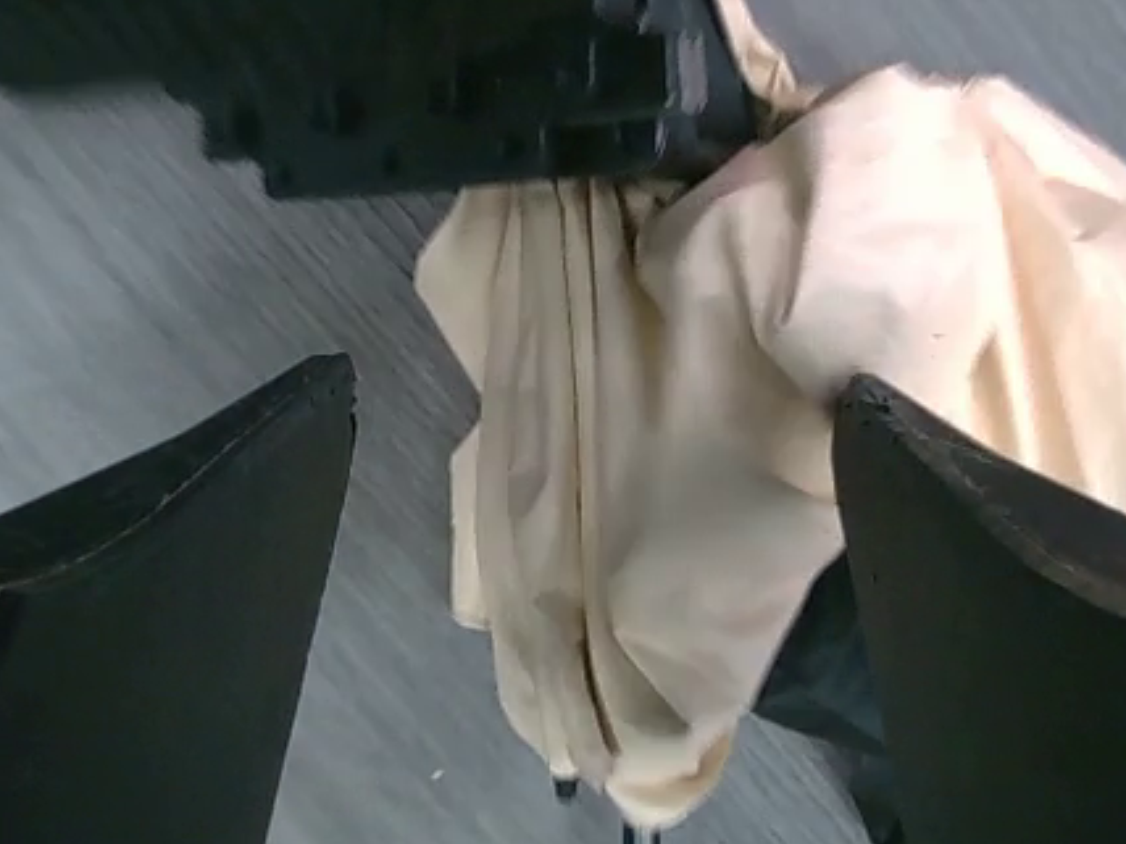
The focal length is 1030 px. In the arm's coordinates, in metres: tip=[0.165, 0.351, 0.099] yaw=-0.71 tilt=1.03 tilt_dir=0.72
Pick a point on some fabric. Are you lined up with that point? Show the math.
Fabric: at (932, 237)
Going straight down, the gripper lands at: (566, 396)
Gap right in the image ≈ 0.055 m
Gap up in the image ≈ 0.025 m
Image right, in the arm's axes = (cos(yaw), sin(yaw)) = (cos(-0.71), sin(-0.71)) = (0.758, -0.652)
Image up, in the arm's axes = (-sin(yaw), cos(yaw)) = (0.652, 0.758)
Move = gap right × image right + gap up × image up = 0.055 × (0.758, -0.652) + 0.025 × (0.652, 0.758) = (0.058, -0.017) m
Goal = tip + move = (0.165, 0.351) + (0.058, -0.017) = (0.223, 0.334) m
Length of the move = √(0.058² + (-0.017)²) = 0.060 m
Lined up (within 0.02 m)? 0.060 ≥ 0.02, so no
